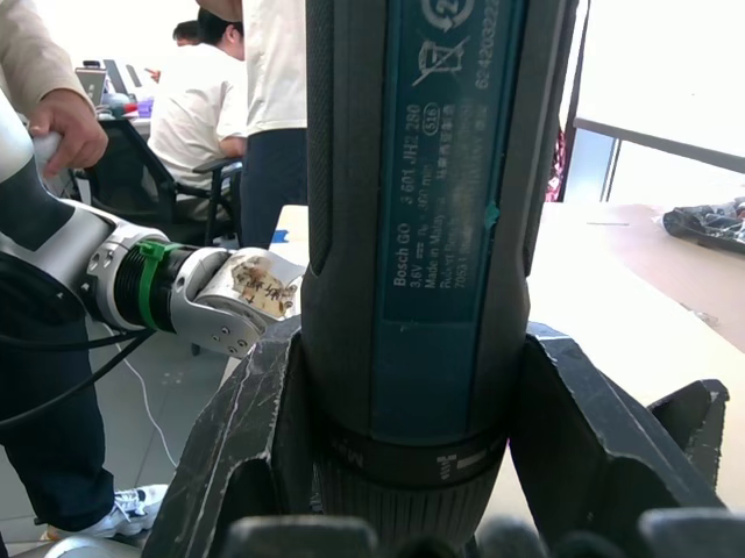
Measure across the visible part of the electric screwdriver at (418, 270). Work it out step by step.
True span ≈ 3.2 cm
Endpoints: (309, 269), (528, 273)
Span in pixels = sqrt((528 - 309)^2 + (273 - 269)^2) = 219 px
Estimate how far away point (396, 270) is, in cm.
6.1
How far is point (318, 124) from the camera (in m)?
0.06
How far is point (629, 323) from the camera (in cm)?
38.9
